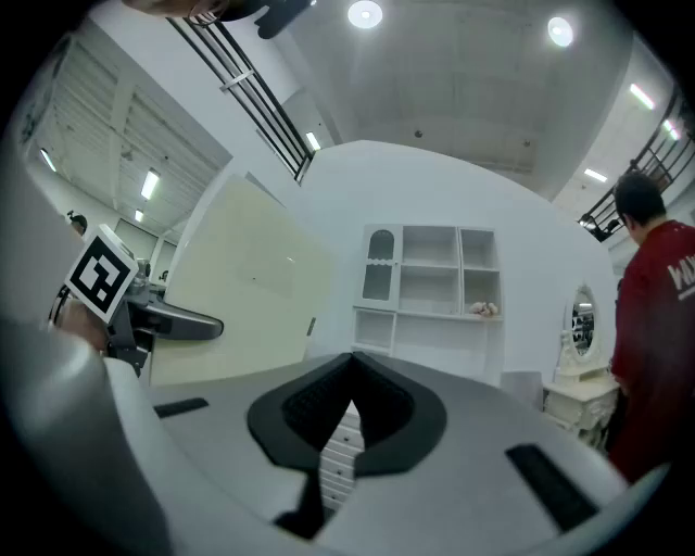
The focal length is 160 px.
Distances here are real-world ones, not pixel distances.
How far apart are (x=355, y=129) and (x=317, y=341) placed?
5179 mm

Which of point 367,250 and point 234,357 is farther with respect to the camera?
point 367,250

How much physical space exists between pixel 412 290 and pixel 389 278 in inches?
11.40

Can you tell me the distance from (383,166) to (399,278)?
1506 mm

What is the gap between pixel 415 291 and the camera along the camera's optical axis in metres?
1.223

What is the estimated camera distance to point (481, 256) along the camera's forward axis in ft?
3.666

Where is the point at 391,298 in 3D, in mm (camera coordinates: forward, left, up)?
(1029, -265, -150)

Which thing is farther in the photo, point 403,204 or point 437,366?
point 403,204

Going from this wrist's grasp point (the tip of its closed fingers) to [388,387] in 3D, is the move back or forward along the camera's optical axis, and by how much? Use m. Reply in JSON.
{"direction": "back", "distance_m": 0.035}

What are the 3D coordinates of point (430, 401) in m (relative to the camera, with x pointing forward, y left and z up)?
(0.053, -0.033, -0.051)

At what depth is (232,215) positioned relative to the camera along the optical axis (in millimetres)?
176

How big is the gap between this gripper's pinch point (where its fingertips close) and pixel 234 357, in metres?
0.168

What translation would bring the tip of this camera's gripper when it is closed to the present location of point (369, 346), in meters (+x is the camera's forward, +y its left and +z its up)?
(0.917, -0.135, -0.422)

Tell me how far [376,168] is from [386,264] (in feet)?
4.554

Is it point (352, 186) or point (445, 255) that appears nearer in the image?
point (445, 255)

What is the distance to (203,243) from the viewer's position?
15.6 centimetres

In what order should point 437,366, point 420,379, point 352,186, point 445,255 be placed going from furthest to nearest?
point 352,186 → point 445,255 → point 437,366 → point 420,379

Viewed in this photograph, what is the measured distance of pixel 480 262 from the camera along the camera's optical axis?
111.1 cm

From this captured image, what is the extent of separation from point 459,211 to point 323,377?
1.704 metres

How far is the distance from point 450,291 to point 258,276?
4.233 ft

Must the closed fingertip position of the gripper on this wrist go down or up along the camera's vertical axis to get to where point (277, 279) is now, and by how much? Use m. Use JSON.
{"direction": "up", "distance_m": 0.046}

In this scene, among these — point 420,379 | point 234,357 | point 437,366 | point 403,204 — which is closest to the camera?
point 420,379

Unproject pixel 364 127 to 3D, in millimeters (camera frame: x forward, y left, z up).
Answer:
(3481, -373, 3906)

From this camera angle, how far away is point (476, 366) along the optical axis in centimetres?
92.1

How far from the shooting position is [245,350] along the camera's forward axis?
186 mm

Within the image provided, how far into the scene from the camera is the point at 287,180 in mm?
1944

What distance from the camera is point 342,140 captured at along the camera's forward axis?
365.0 cm
